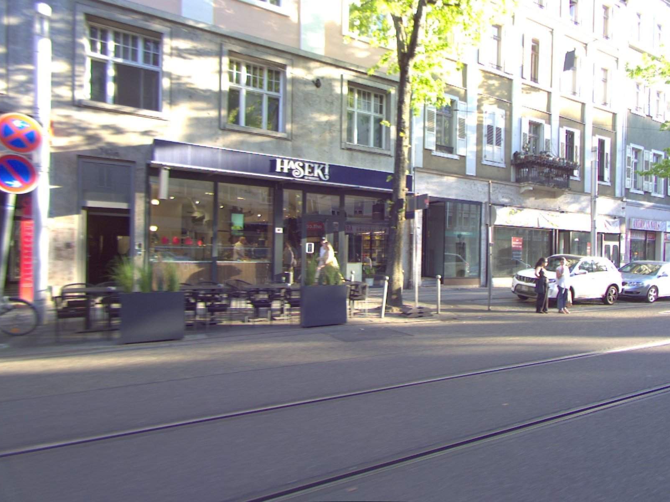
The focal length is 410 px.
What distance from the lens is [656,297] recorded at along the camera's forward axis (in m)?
15.1

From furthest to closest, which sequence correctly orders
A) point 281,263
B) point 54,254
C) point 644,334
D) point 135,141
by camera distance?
point 281,263 > point 135,141 > point 54,254 > point 644,334

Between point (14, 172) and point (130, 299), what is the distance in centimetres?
257

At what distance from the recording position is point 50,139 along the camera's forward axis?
1086cm

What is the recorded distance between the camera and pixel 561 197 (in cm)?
1978

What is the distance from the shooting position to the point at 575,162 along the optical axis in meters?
20.6

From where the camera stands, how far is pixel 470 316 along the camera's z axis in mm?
9827

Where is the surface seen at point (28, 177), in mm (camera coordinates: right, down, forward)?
(-4930, -1136, 6994)

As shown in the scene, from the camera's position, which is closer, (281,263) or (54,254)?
(54,254)

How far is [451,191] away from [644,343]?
1059 centimetres

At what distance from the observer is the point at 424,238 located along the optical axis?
690 inches

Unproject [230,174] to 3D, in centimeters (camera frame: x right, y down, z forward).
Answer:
(-321, -228, 1302)

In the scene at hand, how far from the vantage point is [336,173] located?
13.3 metres

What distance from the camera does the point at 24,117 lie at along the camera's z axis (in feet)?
23.0

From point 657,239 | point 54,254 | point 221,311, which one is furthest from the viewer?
point 657,239

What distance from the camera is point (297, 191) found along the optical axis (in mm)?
15719

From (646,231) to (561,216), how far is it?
945cm

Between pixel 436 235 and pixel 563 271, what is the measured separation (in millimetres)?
7951

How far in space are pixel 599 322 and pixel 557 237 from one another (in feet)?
43.0

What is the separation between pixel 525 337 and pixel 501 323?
1509 millimetres

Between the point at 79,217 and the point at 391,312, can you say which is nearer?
the point at 391,312

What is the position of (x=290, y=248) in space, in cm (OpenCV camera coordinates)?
(-160, -8, 1511)

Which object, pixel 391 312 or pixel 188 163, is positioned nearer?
pixel 391 312
